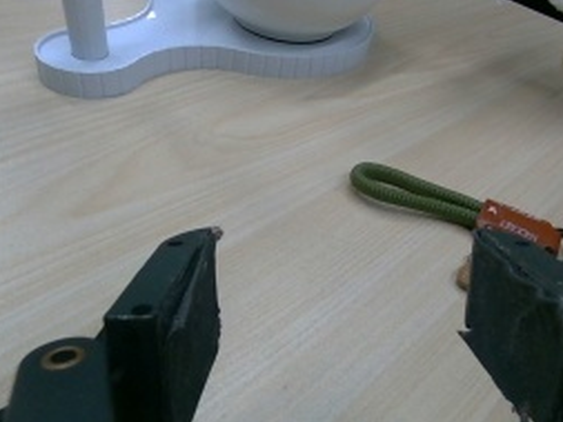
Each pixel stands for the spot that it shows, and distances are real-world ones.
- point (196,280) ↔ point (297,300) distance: 105 mm
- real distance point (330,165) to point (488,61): 218 mm
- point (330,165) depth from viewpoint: 256 mm
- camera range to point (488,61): 388 mm
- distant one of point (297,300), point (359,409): point (297,300)
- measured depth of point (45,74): 270 mm
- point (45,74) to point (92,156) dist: 71 mm
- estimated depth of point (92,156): 235 mm
